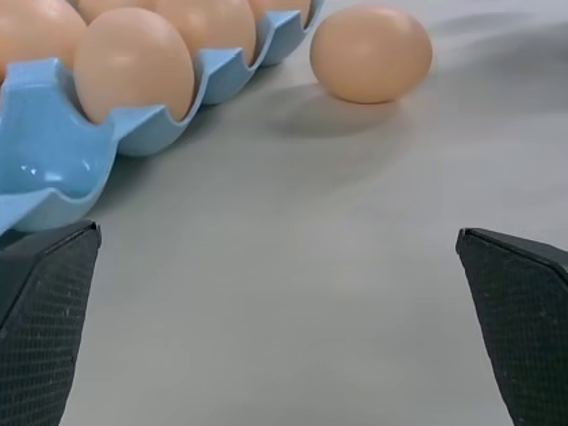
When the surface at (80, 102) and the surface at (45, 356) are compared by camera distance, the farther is the surface at (80, 102).
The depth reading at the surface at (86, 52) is 18 cm.
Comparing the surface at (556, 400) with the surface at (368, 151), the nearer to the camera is the surface at (556, 400).
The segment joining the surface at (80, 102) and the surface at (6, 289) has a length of 14 cm.
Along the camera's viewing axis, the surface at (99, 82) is 18 cm out.
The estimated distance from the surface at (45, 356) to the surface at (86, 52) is 14 cm.
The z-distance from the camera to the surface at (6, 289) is 7 cm.
